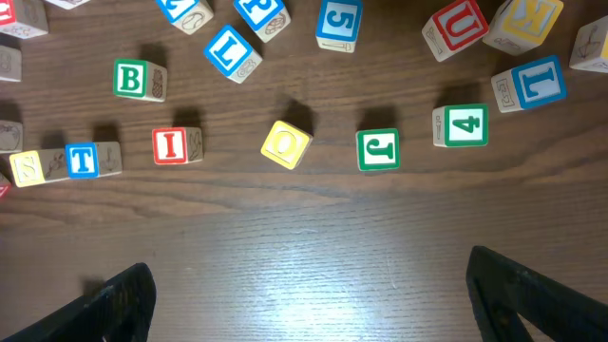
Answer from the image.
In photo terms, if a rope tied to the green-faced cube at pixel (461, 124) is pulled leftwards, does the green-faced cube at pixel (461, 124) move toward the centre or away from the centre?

toward the centre

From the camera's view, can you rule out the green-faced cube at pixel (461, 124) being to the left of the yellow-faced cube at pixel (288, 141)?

yes

